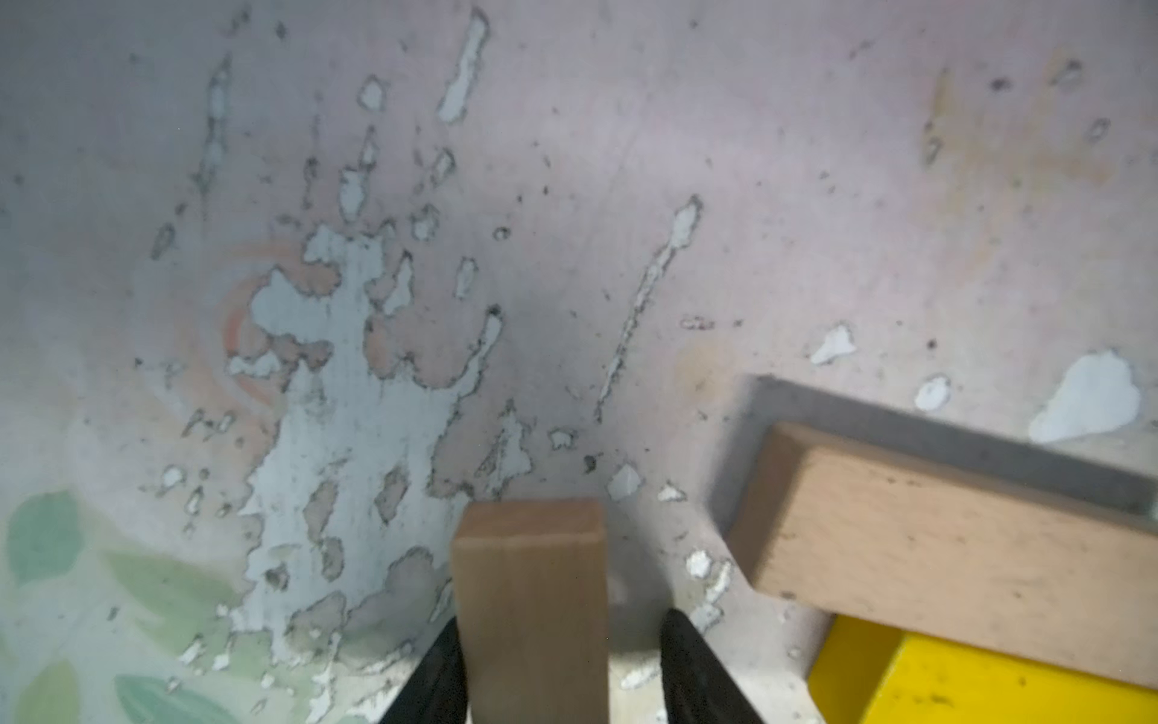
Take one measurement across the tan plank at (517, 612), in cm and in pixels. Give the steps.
Actual size ≈ 2.8 cm
Edge pixels: (456, 614), (608, 610)
Size in the image = √((608 - 456)² + (614 - 610)²) = 152 px
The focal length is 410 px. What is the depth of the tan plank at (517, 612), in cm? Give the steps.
Depth = focal length · actual size / size in the image = 410 · 2.8 / 152 = 7.6 cm
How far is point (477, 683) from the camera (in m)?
0.08
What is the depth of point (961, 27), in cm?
6.4
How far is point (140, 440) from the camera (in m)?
0.08
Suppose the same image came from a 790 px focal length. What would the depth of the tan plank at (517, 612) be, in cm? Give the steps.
Depth = focal length · actual size / size in the image = 790 · 2.8 / 152 = 14.6 cm
